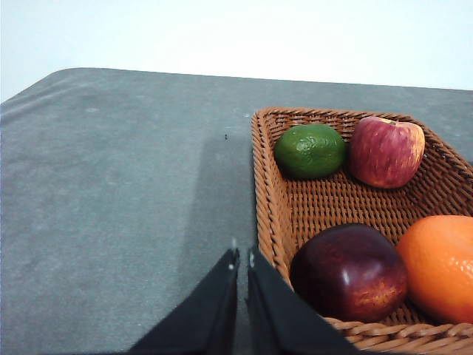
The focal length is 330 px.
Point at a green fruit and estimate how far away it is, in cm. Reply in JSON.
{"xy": [310, 151], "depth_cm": 33.7}
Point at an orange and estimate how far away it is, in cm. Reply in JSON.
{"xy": [440, 266], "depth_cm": 20.4}
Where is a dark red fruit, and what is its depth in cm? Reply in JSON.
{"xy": [349, 271], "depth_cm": 19.1}
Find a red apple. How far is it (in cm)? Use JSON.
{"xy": [386, 151], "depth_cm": 32.3}
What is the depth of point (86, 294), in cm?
24.2
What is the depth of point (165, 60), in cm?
69.8
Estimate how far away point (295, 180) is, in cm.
36.5
